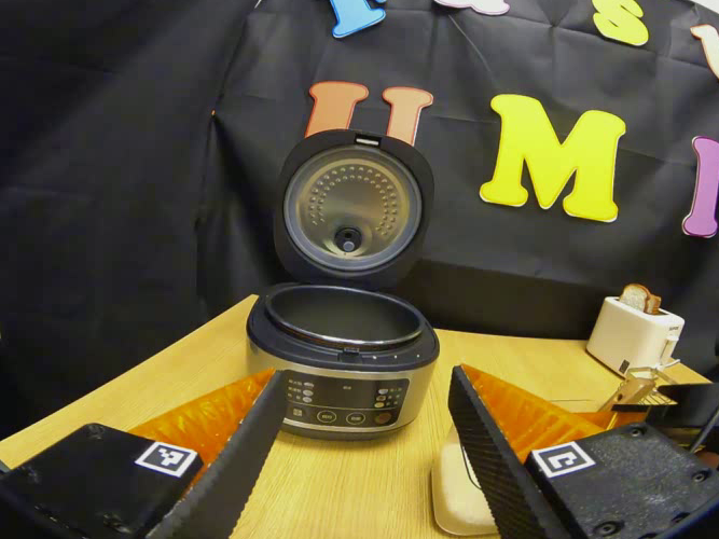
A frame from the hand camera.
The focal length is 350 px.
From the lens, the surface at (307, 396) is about 11.1 in away.
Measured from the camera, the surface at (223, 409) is 4.3 in away.
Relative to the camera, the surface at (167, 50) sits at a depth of 23.6 in.
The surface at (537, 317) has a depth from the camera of 28.2 in.
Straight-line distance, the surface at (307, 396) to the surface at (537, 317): 24.9 in.
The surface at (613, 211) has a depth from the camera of 23.1 in.
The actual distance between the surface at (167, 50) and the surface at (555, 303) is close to 47.2 in.
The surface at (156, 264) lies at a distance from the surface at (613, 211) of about 43.0 in.
